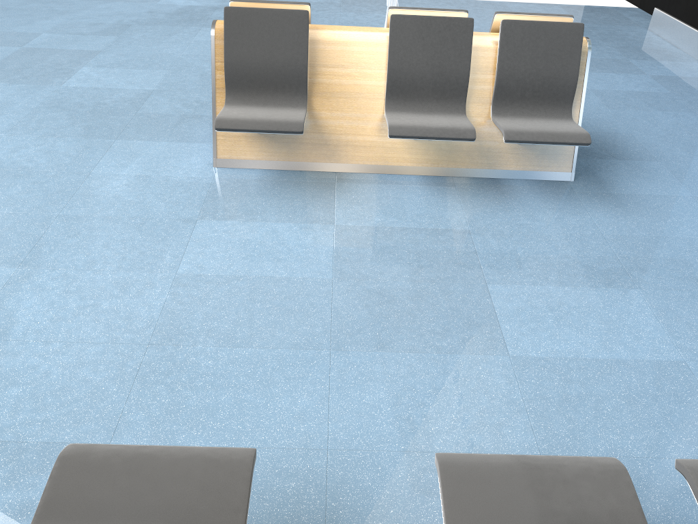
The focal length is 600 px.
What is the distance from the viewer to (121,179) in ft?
11.8

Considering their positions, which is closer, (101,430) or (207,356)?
(101,430)

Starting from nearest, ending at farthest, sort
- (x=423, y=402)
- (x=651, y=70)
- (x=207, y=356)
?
1. (x=423, y=402)
2. (x=207, y=356)
3. (x=651, y=70)

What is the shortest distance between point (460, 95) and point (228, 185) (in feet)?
4.91

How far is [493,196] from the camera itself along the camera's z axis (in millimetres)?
3630

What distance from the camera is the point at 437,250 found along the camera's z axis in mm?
3116

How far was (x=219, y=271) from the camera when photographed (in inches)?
113

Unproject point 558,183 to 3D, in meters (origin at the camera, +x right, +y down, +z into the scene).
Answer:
(1.32, -0.50, 3.81)

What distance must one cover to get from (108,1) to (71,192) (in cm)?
488

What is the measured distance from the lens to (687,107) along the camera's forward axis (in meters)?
5.08

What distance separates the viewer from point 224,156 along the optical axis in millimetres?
3764

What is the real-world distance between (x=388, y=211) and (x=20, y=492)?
2.22 meters

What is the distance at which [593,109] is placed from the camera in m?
4.94

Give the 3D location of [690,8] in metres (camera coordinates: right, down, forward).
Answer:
(4.00, -2.97, 7.08)

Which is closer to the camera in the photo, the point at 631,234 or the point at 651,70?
the point at 631,234

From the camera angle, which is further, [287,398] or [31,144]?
[31,144]

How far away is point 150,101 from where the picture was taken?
4.64m

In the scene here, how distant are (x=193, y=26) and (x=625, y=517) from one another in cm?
634

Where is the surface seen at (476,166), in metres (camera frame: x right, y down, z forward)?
(0.80, -0.60, 3.81)

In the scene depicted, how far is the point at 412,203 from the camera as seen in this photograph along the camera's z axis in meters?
3.51

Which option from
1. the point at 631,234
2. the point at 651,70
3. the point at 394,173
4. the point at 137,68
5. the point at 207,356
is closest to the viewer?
the point at 207,356

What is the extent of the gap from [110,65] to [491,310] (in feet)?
13.8

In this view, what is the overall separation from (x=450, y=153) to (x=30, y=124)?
2883 mm
